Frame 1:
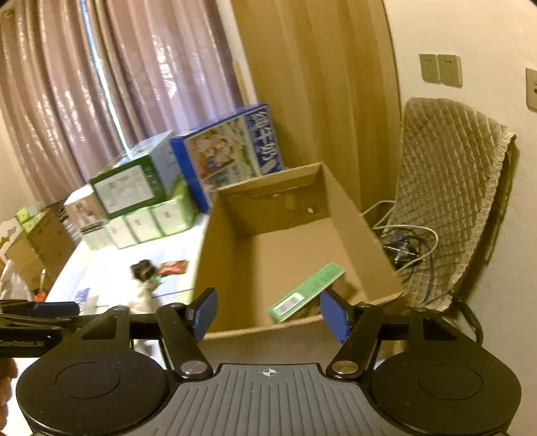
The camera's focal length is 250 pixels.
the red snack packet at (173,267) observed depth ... 0.52 metres
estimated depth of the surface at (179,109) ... 1.40 metres
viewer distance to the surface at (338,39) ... 0.65 metres
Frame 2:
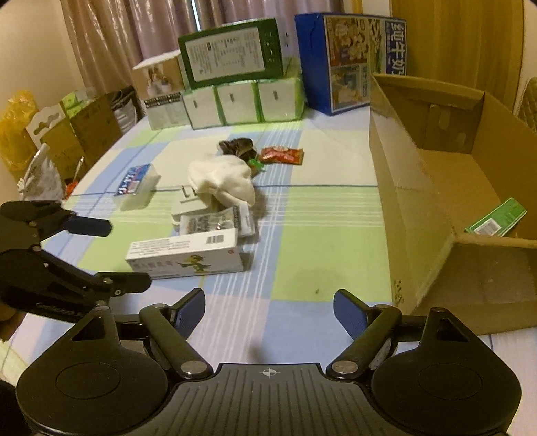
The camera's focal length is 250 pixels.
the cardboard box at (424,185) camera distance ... 0.14 metres
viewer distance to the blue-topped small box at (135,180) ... 0.38 metres
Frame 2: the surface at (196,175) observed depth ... 0.30 metres
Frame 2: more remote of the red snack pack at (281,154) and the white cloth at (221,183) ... the red snack pack
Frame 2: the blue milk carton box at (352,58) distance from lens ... 0.45 metres
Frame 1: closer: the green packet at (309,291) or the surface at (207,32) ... the green packet at (309,291)
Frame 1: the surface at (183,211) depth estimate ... 0.63 metres
